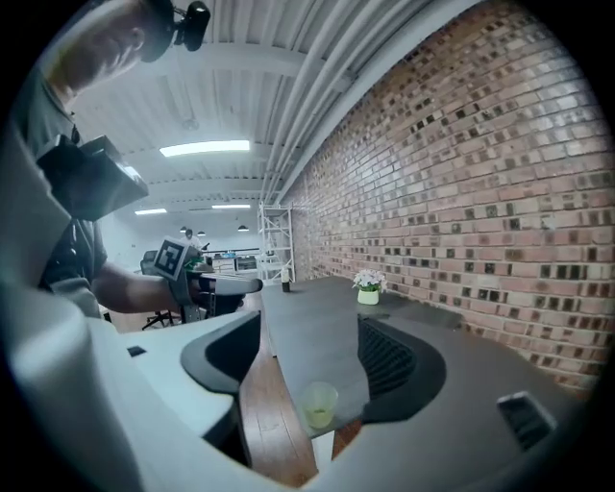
> So how far away from us is pixel (246, 228) in this picture (m)?
4.64m
> Say the depth of pixel (237, 181). Answer in m.
3.55m
> Has pixel (397, 216) got more than 0.6m of space between it and the camera?
Yes
> For this image, determine the depth of pixel (403, 169). Answer in m.
0.74m
> What's farther from the viewpoint: pixel (368, 238) or pixel (261, 177)?
Pixel (261, 177)
> Between pixel (403, 169) and pixel (237, 181), what's the distance (m)?
3.93m
> What's the camera depth reading for pixel (223, 257) (m)?
4.31m
